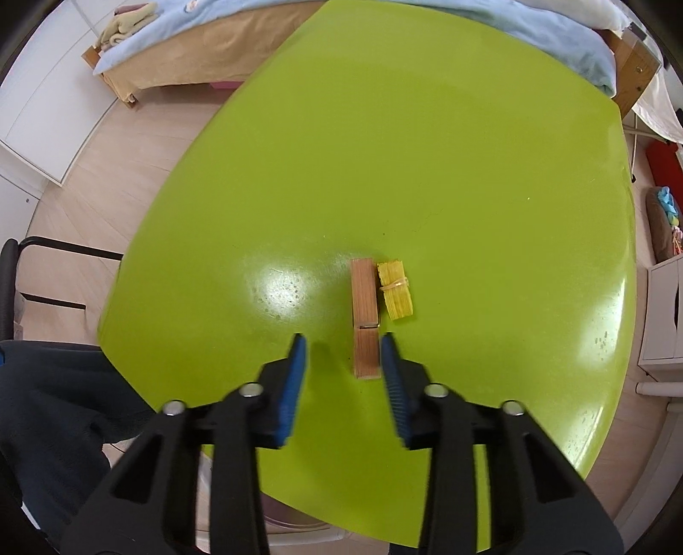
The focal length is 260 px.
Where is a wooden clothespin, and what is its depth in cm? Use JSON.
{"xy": [363, 272], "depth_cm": 12.9}
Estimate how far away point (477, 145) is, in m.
0.157
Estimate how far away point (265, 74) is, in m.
0.202
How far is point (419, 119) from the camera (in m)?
0.166
